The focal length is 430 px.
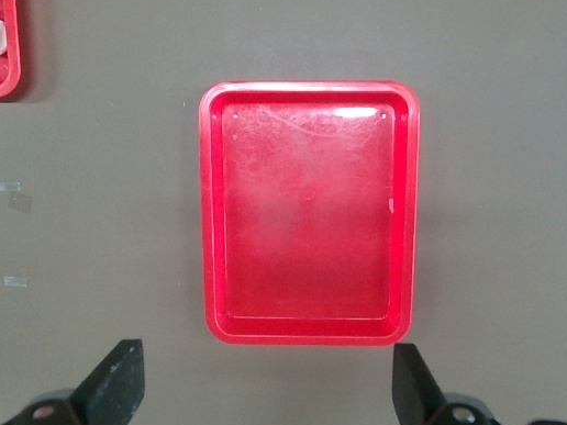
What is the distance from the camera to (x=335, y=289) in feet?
1.865

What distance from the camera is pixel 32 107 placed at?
1.818ft

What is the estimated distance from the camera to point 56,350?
24.15 inches

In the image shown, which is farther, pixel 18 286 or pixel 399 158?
pixel 18 286

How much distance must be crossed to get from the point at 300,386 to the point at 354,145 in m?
0.339

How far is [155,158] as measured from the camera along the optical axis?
1.821 feet

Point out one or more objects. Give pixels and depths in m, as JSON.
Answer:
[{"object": "tray", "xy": [309, 212], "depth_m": 0.553}]

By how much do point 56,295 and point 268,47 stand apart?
0.441 m

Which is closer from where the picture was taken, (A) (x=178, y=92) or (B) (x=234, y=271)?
(A) (x=178, y=92)

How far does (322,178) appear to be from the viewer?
0.544 meters

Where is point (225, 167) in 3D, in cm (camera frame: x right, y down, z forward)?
(-7.4, -5.8, 54.9)

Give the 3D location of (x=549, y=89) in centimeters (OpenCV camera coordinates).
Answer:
(33.0, -15.2, 50.4)

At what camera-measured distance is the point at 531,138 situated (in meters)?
0.517

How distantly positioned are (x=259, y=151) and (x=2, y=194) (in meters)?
0.351

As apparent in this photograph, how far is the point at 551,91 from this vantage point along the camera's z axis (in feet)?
1.656

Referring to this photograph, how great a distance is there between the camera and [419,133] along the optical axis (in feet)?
1.641

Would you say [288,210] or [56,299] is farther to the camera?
[56,299]

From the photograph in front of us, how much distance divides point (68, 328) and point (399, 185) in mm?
492
